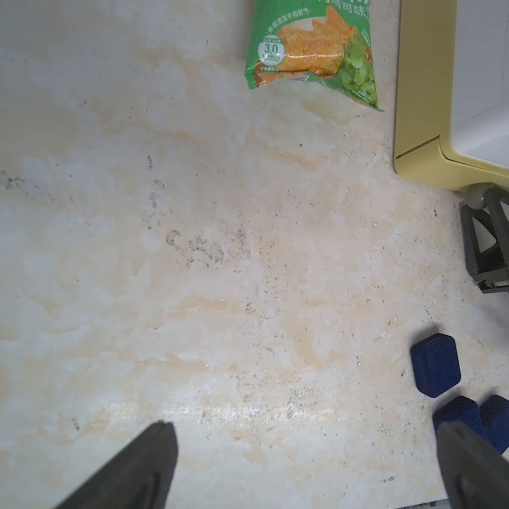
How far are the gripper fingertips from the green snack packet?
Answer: about 25.2 cm
